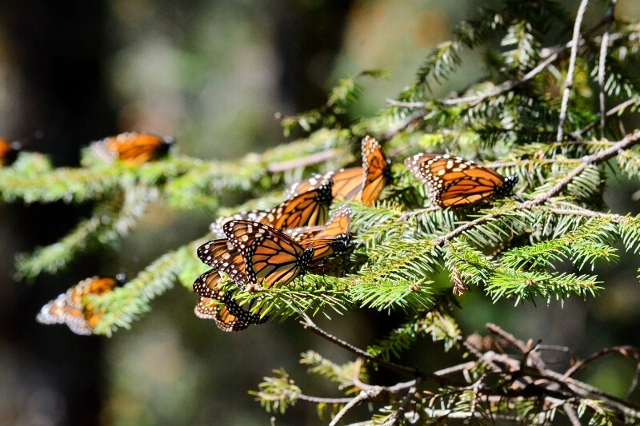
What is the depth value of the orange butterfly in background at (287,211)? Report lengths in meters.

0.405 meters

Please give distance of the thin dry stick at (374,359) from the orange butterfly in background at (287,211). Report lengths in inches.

4.1 inches

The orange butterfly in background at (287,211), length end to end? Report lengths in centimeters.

6.6 centimeters

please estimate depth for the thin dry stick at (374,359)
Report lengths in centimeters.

33.6 centimeters

